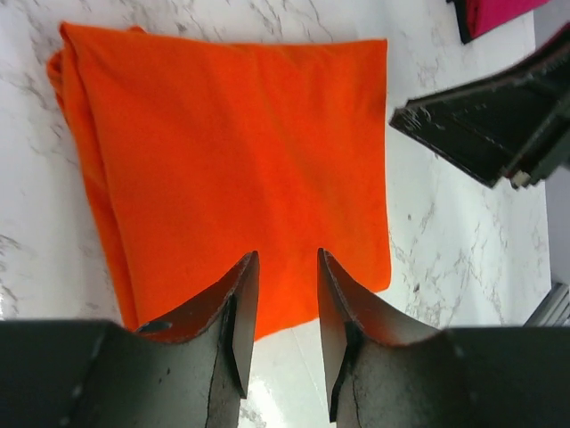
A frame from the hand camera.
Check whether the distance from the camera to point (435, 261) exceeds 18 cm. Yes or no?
yes
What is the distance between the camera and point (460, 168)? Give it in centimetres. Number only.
22.6
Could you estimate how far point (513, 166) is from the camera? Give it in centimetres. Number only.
21.4
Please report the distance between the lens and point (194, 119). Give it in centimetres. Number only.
19.7
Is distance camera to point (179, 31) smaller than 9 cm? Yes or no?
no
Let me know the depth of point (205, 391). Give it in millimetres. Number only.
61
